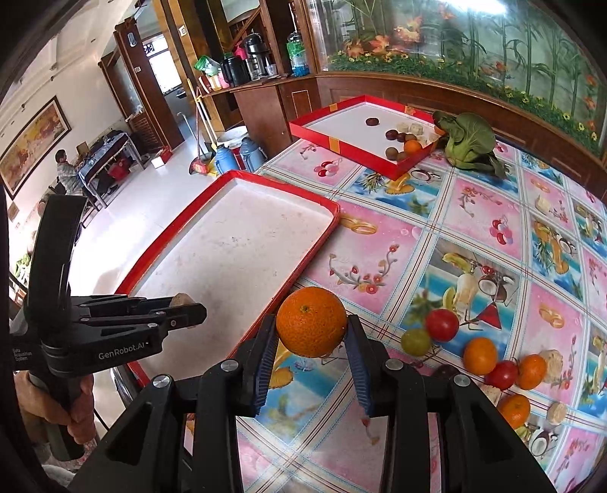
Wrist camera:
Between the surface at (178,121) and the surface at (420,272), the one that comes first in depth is the surface at (420,272).
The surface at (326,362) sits 19.8 cm from the camera.
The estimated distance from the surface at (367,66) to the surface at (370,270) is 128.5 cm.
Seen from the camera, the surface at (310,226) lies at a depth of 29.1 cm.
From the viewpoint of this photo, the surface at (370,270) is 24.7 cm away.
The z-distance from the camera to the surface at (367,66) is 91.7 cm.
